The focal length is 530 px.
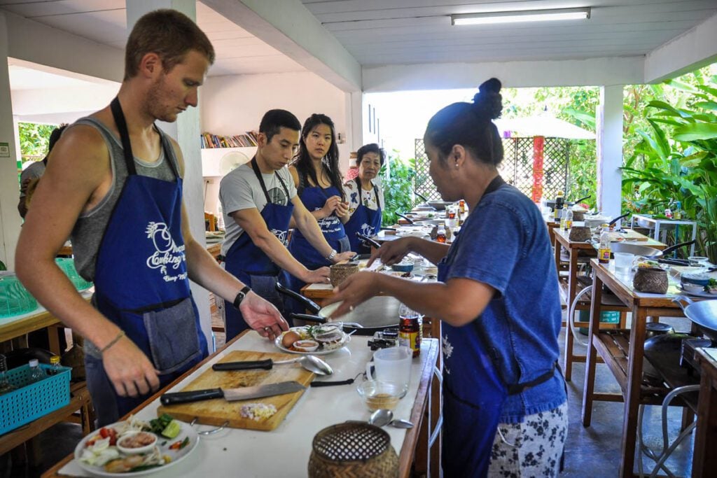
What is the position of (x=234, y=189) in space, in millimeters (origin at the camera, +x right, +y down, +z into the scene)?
(-659, -265, 2836)

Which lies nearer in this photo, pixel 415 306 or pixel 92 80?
pixel 415 306

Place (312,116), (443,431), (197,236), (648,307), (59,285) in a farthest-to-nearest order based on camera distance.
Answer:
(312,116) > (197,236) > (648,307) > (443,431) > (59,285)

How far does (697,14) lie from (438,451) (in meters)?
6.16

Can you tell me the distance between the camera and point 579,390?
13.5 ft

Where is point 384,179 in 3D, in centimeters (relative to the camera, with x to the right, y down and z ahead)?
(48, -113, 1009)

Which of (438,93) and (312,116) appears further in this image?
(438,93)

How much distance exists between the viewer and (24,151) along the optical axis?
1422 cm

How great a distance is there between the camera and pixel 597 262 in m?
3.65

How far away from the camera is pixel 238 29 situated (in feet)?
21.2

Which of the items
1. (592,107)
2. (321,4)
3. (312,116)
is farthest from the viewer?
(592,107)

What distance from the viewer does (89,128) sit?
56.9 inches

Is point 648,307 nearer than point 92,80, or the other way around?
point 648,307

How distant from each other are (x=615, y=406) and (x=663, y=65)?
572 cm

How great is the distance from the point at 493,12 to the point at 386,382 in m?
5.34

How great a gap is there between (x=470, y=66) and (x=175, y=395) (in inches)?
323

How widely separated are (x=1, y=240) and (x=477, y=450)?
243 inches

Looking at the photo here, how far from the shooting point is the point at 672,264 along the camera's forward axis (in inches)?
138

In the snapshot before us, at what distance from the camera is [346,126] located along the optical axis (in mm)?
8930

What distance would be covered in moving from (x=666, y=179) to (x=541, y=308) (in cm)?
759

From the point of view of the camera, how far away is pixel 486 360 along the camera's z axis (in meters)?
1.51

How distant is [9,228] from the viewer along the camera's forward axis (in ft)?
19.8

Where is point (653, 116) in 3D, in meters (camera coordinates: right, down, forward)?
(5.30, -2.20, 9.55)
